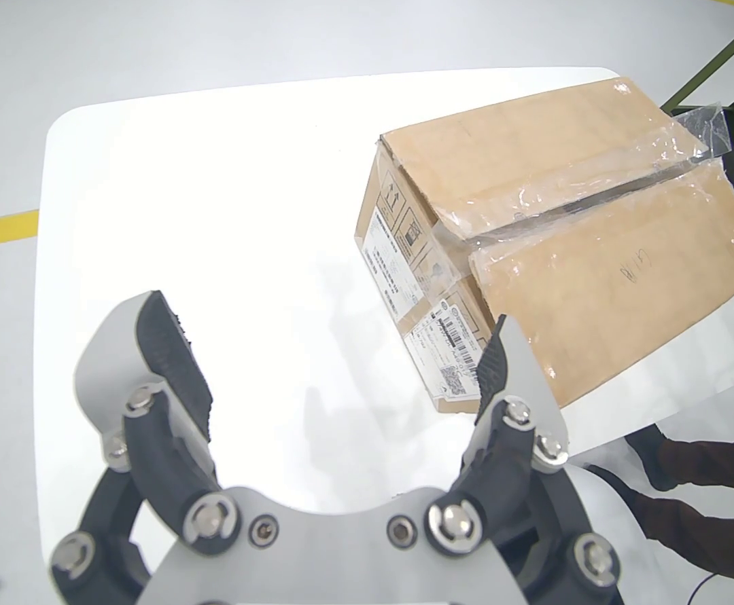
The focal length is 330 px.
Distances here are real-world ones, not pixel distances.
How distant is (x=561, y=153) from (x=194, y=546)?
1.127 ft

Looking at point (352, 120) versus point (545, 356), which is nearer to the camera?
point (545, 356)

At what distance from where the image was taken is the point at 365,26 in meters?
1.521

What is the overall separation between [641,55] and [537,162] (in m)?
2.646

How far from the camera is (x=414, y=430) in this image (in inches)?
13.68

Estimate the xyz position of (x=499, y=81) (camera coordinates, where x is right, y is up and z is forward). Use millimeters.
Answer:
(226, 374, 554)

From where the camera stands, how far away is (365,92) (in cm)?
49.9

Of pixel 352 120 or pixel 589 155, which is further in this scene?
pixel 352 120

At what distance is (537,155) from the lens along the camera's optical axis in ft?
0.904

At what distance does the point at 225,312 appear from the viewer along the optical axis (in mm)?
351

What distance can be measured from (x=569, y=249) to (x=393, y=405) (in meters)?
0.218

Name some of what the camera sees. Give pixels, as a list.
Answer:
- clear tape (593, 192)

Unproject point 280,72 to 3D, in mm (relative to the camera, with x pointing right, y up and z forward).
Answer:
(-365, 982, 1316)

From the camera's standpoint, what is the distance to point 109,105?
40.9cm

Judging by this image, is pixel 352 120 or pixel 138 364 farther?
pixel 352 120

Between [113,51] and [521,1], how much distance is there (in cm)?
222.0

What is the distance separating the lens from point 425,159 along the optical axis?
0.833 ft

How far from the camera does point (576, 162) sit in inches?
10.91
